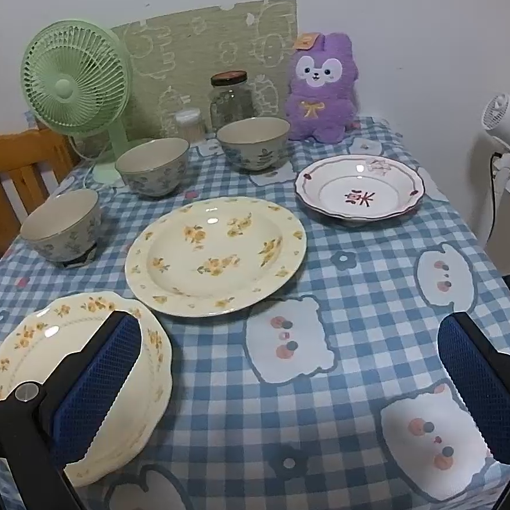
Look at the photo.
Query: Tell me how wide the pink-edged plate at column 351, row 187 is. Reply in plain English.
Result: About 17.5cm across.
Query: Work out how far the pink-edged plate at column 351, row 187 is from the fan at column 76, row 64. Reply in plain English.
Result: That's roughly 47.5cm.
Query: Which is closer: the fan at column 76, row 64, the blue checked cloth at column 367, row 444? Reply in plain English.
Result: The blue checked cloth.
